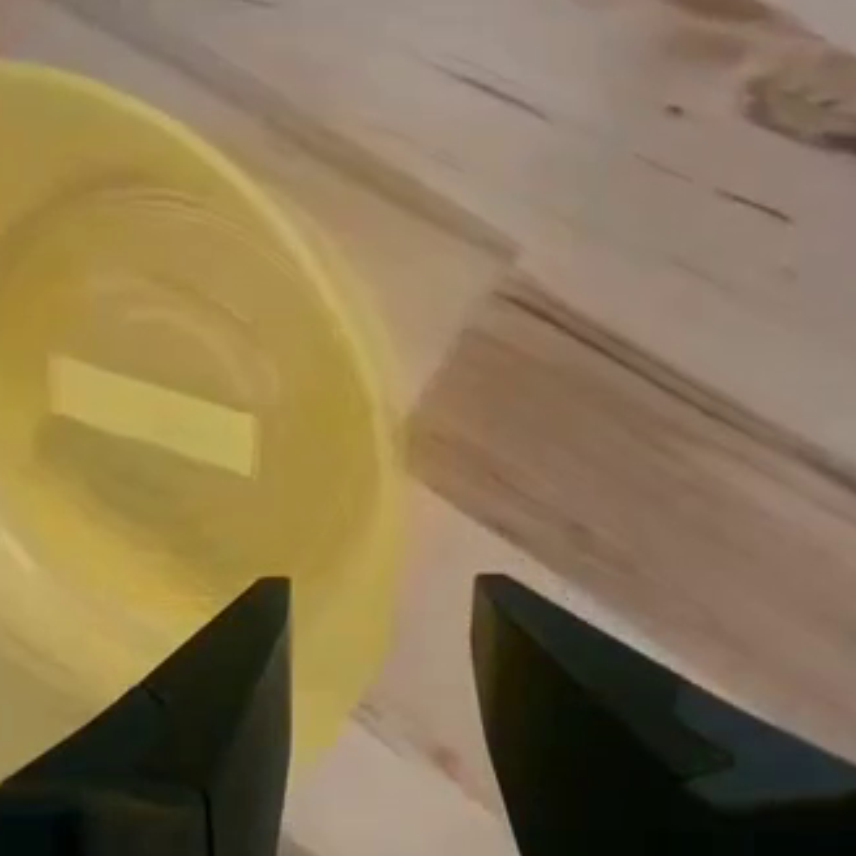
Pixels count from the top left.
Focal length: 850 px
wrist-cam fingertip alignment to the yellow bowl at (x=61, y=434): Left 0.062 m, then up 0.001 m.
